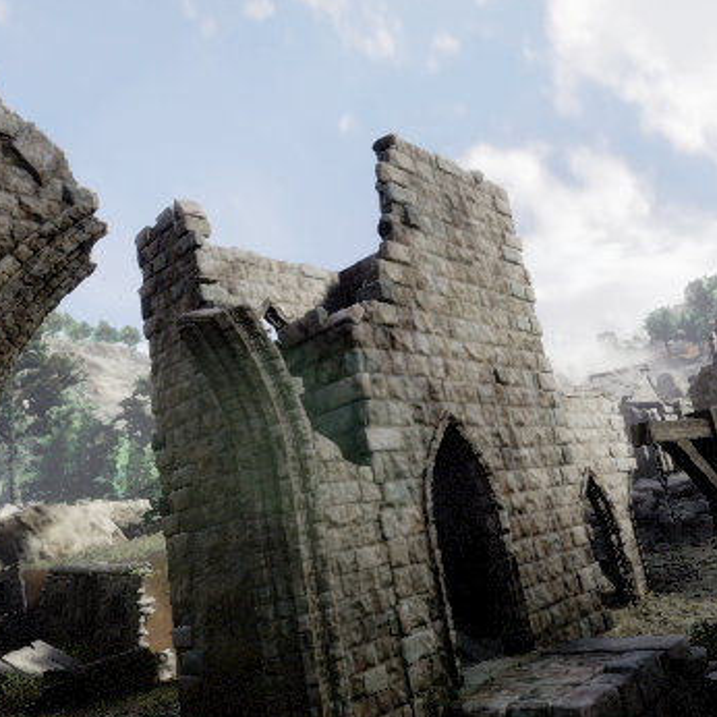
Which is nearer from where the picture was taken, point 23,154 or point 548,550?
point 23,154

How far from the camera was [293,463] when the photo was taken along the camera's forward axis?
859 cm

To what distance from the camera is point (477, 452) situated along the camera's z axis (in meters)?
11.5

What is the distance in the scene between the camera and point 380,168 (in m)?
12.1

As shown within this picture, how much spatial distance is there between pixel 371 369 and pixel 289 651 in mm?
4151

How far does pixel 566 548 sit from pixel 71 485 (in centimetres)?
5244

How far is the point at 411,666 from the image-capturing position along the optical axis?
29.6 feet

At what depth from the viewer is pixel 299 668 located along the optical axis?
797cm

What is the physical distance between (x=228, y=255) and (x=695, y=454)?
1274cm

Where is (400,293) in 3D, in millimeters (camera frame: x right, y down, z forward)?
(779, -1121, 11429)

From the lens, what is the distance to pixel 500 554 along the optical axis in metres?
11.3

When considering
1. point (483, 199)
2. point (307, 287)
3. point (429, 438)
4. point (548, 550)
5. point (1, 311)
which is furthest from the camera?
point (307, 287)

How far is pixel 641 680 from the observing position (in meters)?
8.55

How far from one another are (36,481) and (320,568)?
185 ft

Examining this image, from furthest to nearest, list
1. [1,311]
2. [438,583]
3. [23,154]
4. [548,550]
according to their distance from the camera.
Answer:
[548,550], [438,583], [23,154], [1,311]

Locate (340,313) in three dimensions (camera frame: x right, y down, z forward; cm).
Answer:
(-23, -70, 1063)

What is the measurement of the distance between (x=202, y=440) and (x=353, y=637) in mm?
5624

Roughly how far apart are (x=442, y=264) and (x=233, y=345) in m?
5.35

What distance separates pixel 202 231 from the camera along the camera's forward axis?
46.2 ft

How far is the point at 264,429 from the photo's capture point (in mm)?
8715

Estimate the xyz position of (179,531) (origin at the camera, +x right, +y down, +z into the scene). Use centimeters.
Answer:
(-336, 333, 1327)

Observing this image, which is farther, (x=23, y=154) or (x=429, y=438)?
(x=429, y=438)

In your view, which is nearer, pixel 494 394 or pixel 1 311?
pixel 1 311
